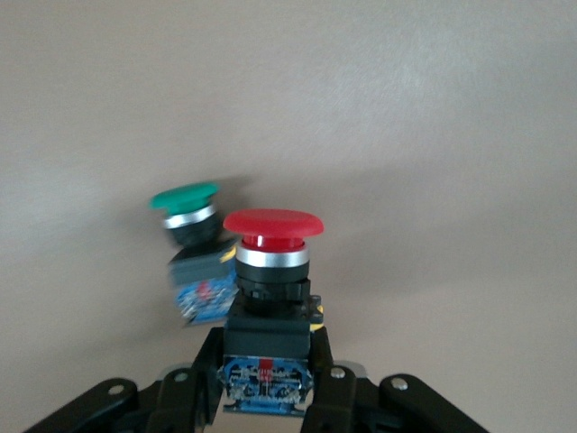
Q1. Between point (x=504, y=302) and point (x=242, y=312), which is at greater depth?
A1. Point (x=504, y=302)

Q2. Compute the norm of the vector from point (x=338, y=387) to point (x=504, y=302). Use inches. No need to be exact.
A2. Approx. 7 inches

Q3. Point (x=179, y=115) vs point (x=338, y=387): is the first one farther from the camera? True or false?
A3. True

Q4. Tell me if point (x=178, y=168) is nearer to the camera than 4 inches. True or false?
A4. False

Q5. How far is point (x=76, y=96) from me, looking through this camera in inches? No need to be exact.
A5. Approx. 8 inches

